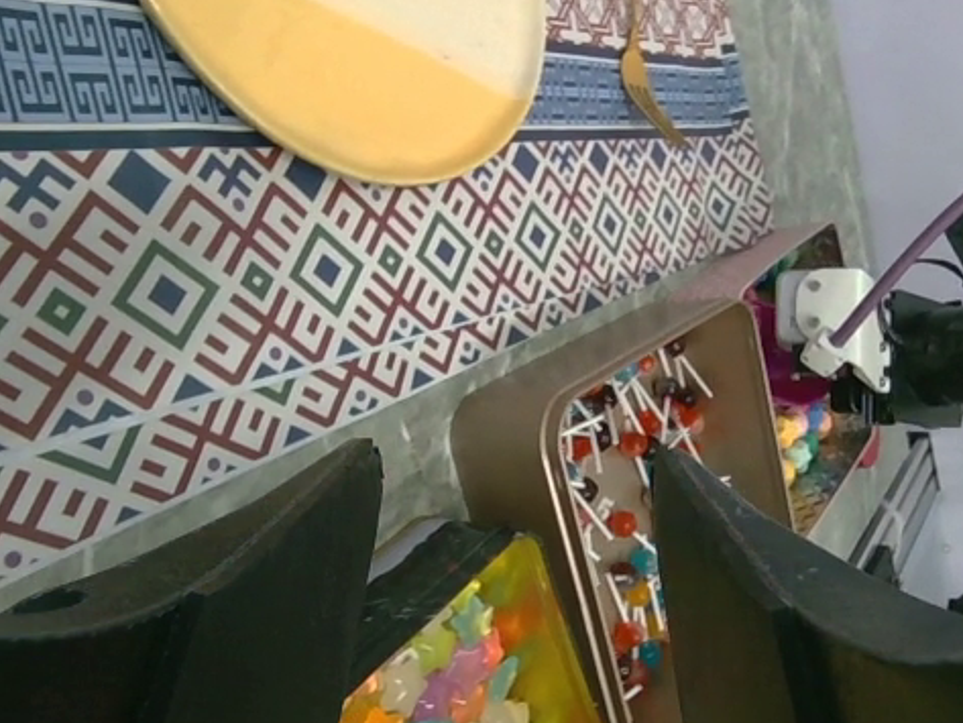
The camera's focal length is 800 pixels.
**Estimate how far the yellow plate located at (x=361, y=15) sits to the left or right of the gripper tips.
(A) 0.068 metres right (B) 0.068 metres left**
B

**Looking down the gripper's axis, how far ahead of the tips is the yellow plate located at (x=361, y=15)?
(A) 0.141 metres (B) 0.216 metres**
B

